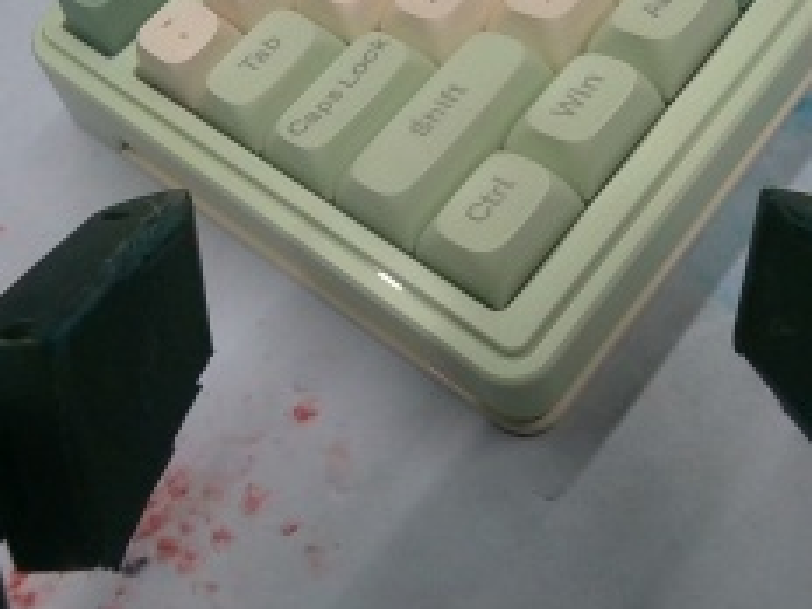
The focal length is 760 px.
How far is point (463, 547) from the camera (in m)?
0.123
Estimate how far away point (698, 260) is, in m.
0.136
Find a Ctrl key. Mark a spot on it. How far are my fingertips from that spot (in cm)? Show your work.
Where the fingertips would meet: at (468, 254), depth ~ 10.8 cm
Ctrl key: at (509, 215), depth ~ 11.6 cm
Forward = object depth - fingertip depth = 11.6 - 10.8 = 0.8 cm
Right of the fingertips ~ 0.7 cm
Down from the fingertips ~ -0.6 cm
Distance = sqrt(forward**2 + right**2 + down**2) = sqrt(0.8**2 + 0.7**2 + (-0.6)**2) = 1.2 cm
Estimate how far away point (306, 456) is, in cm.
13.7
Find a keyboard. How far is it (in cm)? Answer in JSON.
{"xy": [456, 68], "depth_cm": 13.1}
